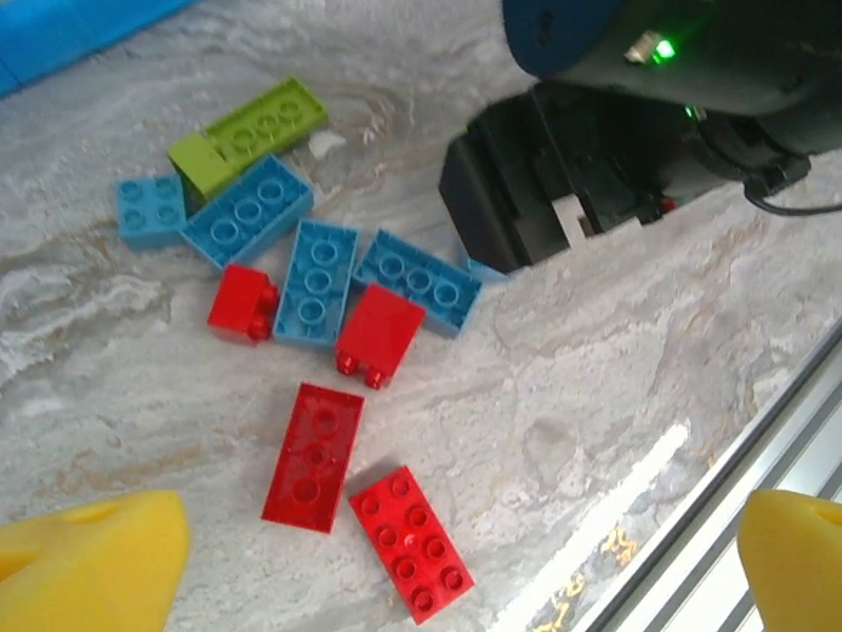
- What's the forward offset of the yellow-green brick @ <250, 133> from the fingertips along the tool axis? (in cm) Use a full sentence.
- Along where the gripper points, the separation between its tips and the yellow-green brick @ <250, 133> is 25.8 centimeters.
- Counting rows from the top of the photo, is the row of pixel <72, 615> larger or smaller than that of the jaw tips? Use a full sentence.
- The row number is larger for pixel <72, 615>.
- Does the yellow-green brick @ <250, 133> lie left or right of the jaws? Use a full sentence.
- With the gripper as reference, the yellow-green brick @ <250, 133> sits to the left.
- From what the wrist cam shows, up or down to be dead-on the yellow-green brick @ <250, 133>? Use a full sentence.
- Aiming the end effector at the yellow-green brick @ <250, 133> requires, in the camera image, a move up.
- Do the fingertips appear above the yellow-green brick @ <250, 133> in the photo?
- No.
